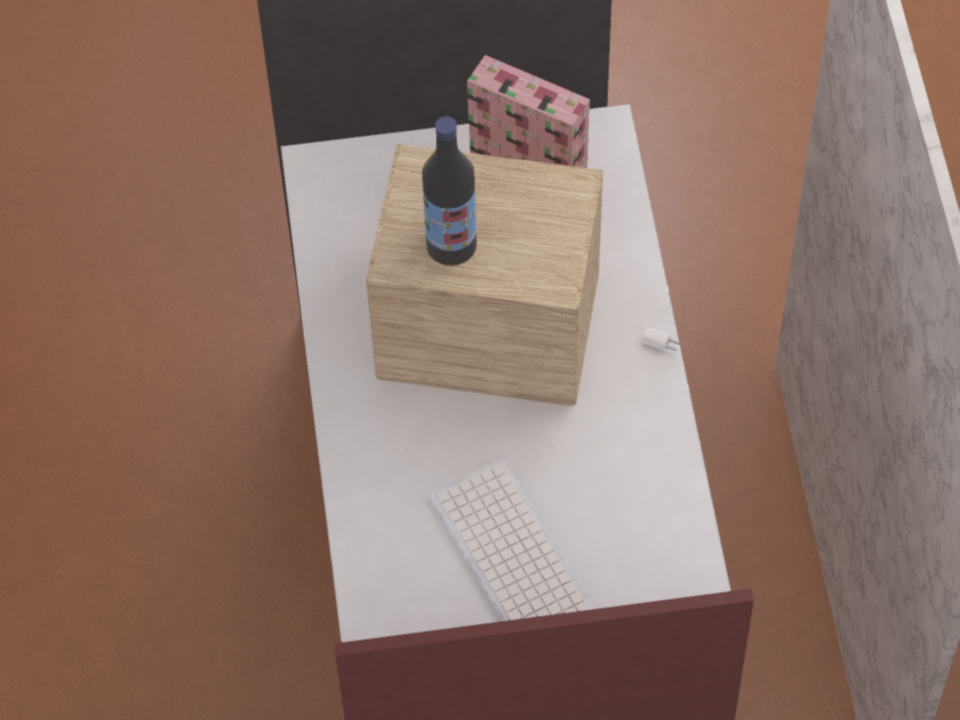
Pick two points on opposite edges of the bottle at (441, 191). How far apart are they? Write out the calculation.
Physical size ≈ 7.3 cm
Edges: (423, 192), (474, 190)
Size in the image = √((474 - 423)² + (192 - 190)²) = 51 px
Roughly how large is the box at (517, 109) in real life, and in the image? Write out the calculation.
Physical size ≈ 19.7 cm
Edges: (468, 103), (588, 118)
Size in the image = √((588 - 468)² + (118 - 103)²) = 121 px
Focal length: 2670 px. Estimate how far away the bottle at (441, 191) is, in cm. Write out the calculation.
Depth = focal length · physical size / size in the image = 2670 · 7.3 / 51 = 382.2 cm
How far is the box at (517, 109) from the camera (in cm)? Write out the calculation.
Depth = focal length · physical size / size in the image = 2670 · 19.7 / 121 = 434.7 cm
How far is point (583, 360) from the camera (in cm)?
421.6
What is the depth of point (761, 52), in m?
5.718
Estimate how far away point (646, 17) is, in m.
5.772
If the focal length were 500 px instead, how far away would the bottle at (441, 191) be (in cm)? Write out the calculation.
Depth = focal length · physical size / size in the image = 500 · 7.3 / 51 = 71.6 cm
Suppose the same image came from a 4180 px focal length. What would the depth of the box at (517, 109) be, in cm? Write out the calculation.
Depth = focal length · physical size / size in the image = 4180 · 19.7 / 121 = 680.5 cm
